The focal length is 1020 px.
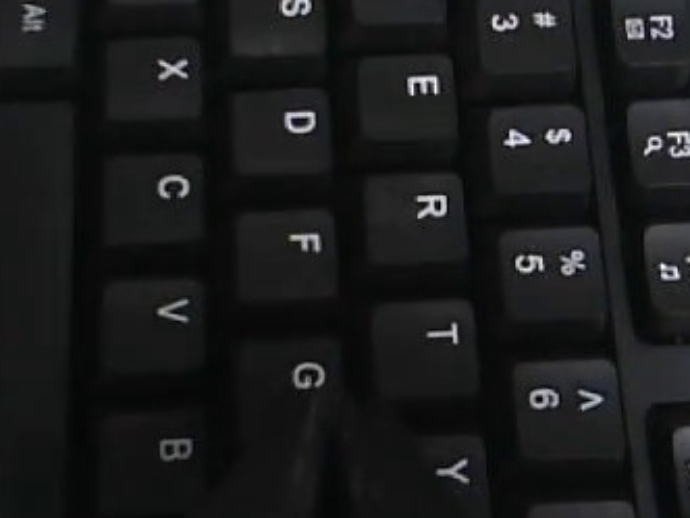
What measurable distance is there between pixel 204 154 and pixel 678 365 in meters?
0.075

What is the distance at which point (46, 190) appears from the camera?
15.0cm

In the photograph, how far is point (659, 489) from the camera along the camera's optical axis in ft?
0.465

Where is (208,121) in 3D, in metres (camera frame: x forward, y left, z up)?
(0.154, 0.021, 0.021)

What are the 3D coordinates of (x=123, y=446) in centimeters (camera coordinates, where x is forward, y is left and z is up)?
(14.0, 3.0, -2.6)

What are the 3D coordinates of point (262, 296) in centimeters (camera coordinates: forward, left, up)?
(14.5, 1.2, -0.5)

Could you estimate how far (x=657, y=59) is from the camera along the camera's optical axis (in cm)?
15.6

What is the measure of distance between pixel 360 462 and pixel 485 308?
2.17 inches

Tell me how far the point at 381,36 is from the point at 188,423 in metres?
0.065

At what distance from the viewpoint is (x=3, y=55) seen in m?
0.155

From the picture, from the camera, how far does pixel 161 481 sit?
0.139 metres

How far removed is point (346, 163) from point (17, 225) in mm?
49

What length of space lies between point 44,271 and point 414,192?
5.5 centimetres

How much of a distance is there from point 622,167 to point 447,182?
2.6 centimetres

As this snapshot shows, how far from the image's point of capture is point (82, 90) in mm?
155

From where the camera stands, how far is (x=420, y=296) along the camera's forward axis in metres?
0.148

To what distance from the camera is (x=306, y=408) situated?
112 mm

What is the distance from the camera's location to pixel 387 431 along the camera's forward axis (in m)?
0.106
